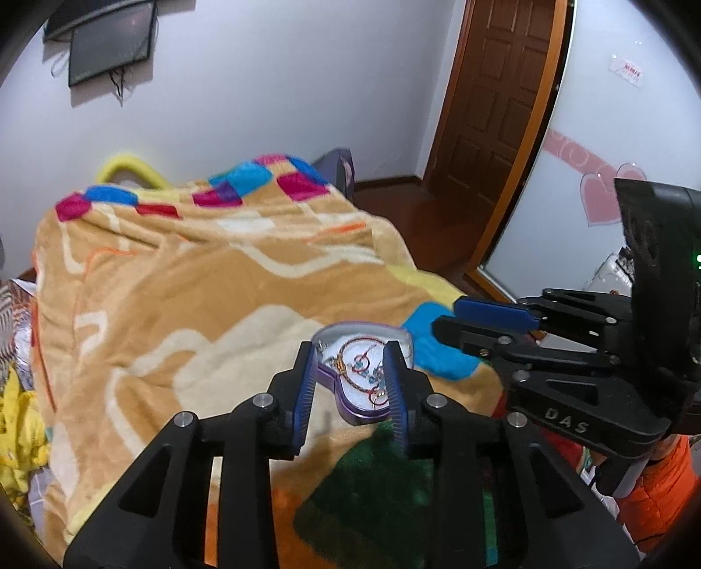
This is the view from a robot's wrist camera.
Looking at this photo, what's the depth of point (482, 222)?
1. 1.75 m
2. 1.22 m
1. 1.75 m
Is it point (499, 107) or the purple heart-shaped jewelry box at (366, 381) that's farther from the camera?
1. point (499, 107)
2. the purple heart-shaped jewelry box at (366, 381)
1. point (499, 107)
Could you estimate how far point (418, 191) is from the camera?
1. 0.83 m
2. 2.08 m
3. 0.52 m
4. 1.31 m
2. 2.08 m
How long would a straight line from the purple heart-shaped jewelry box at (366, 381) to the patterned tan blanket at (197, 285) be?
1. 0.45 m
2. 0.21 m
2. 0.21 m
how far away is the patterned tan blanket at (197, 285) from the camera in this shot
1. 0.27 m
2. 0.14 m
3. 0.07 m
1. 0.27 m
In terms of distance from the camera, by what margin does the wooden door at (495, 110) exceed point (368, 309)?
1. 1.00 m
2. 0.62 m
1. 1.00 m
